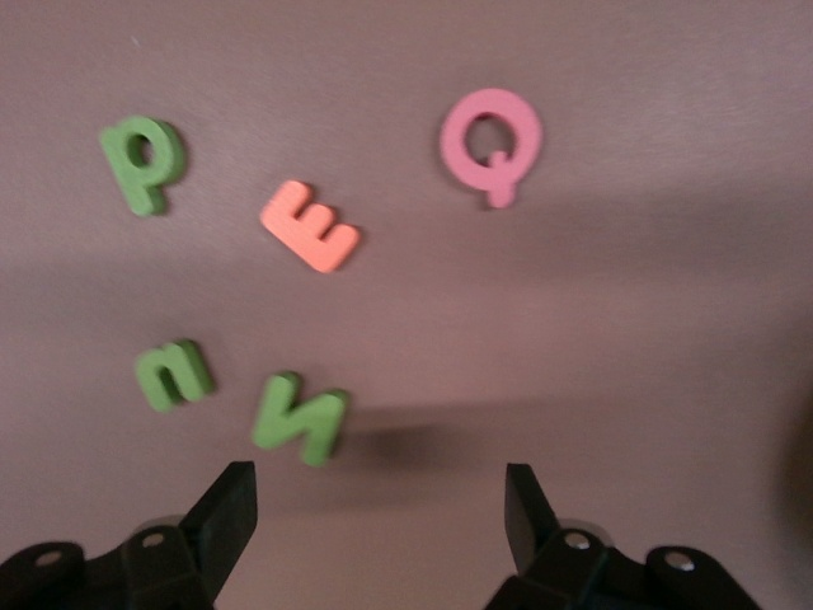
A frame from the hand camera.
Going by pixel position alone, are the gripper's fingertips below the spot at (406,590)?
no
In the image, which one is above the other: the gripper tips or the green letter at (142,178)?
the green letter at (142,178)
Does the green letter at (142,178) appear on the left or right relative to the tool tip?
left
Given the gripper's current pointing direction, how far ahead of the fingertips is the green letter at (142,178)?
around 0.021 m
